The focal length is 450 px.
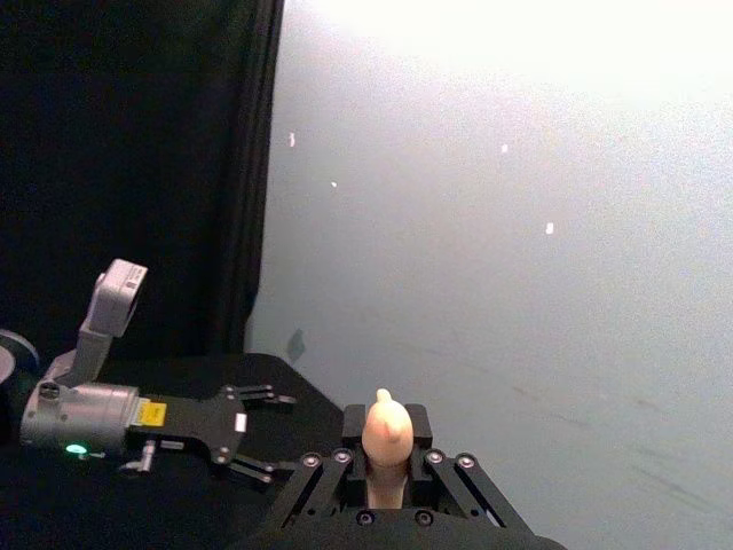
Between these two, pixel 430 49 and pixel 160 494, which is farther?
pixel 430 49

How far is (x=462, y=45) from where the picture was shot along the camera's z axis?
0.58 meters

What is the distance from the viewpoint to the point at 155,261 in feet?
3.12

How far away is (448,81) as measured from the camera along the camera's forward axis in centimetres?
60.4

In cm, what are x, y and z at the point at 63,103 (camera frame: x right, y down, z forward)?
(-54.0, -30.9, 80.2)

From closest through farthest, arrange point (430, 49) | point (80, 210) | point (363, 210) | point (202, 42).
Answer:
point (430, 49), point (363, 210), point (80, 210), point (202, 42)

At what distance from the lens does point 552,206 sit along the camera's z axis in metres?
0.48

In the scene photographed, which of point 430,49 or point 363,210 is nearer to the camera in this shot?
point 430,49

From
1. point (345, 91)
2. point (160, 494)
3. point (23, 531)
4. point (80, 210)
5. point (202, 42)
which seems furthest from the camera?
point (202, 42)

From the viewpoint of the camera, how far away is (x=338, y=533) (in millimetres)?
93

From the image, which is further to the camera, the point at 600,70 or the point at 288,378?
the point at 288,378

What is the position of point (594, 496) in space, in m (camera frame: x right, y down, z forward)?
(0.225, 0.216, 0.435)

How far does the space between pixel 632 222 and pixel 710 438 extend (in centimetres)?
19.2

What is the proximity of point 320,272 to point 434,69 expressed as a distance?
1.311 feet

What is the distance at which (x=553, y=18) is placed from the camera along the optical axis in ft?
1.59

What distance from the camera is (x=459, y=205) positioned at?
58.1cm

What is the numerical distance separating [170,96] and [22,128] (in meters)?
0.26

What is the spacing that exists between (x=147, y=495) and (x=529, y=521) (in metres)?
0.42

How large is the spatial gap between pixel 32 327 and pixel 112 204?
10.83 inches

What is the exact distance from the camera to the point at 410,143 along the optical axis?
659 millimetres

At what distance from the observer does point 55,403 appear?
0.35 metres

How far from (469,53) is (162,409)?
0.54m

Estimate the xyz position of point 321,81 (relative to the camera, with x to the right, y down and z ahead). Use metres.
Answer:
(-0.082, -0.369, 0.857)
